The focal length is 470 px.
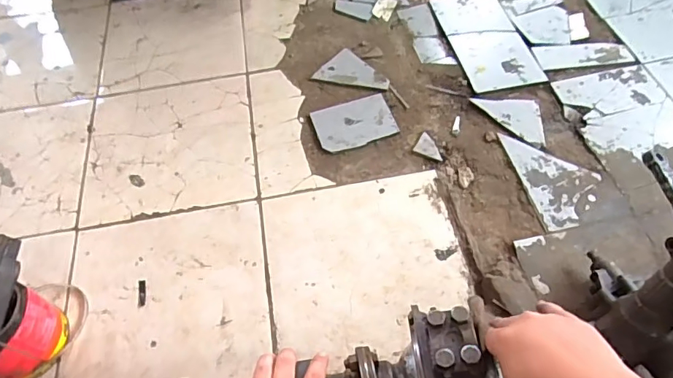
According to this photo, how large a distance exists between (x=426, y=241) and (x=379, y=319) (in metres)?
0.18

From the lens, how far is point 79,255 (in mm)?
971

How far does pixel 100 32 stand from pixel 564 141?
1189mm

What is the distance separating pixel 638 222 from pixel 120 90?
119.6 cm

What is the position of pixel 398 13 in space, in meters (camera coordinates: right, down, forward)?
(0.167, -0.469, 1.267)

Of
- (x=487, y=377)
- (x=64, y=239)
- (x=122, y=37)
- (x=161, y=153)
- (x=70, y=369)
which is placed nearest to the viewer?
(x=487, y=377)

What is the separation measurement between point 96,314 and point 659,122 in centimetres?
124.3

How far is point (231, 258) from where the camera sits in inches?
37.86

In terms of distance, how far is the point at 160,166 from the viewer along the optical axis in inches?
42.27

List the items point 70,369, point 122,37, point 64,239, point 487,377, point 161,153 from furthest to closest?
point 122,37 → point 161,153 → point 64,239 → point 70,369 → point 487,377

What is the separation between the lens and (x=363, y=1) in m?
1.28

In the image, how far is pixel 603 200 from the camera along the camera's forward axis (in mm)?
967

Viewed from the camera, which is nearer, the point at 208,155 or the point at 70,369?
the point at 70,369

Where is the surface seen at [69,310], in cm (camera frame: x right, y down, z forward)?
(-51.3, 23.4, 91.1)

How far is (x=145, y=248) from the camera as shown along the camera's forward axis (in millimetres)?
978

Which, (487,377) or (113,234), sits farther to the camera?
(113,234)

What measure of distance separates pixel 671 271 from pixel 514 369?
0.43 m

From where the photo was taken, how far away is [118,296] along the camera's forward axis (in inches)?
36.28

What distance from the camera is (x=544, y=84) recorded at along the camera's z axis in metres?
1.12

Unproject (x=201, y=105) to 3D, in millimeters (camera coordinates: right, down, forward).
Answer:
(-327, -202, 1145)

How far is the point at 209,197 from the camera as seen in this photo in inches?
40.67

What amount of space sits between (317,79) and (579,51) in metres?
0.65

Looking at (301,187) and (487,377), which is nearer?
(487,377)
